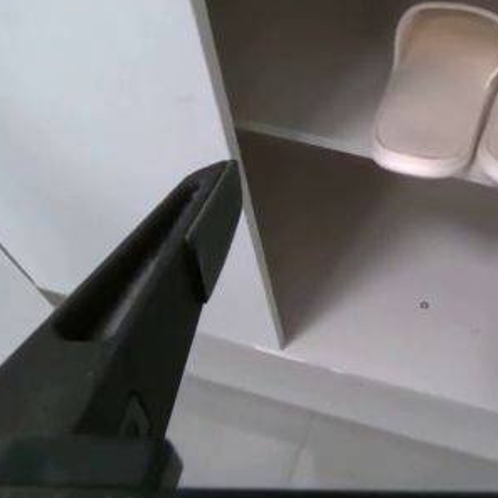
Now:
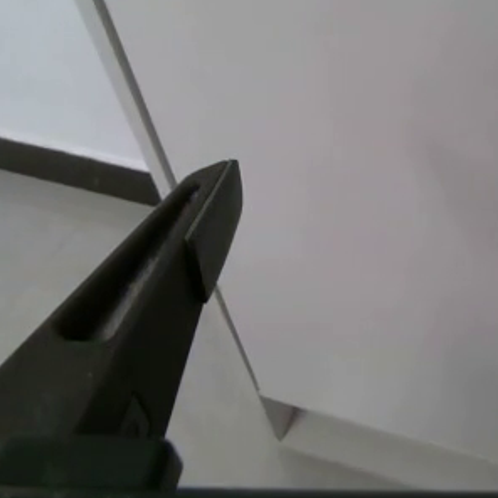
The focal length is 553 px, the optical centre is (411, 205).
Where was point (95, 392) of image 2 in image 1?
on the gripper
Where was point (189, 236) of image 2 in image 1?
on the gripper
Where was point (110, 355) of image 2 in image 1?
on the gripper
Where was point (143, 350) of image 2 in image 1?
on the gripper
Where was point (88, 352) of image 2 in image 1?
on the gripper
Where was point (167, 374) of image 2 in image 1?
on the gripper
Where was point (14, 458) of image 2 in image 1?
on the gripper
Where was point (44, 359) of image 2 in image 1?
on the gripper
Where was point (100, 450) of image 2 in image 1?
on the gripper
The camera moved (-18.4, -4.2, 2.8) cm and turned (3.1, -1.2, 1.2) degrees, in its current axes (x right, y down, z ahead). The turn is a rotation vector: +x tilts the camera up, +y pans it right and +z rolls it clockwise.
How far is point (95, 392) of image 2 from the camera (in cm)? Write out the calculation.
In image 1: it moves with the camera, so can't triangulate
Depth ≈ 6.6 cm
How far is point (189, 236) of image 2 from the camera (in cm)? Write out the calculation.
In image 1: it moves with the camera, so can't triangulate
Depth ≈ 9.6 cm
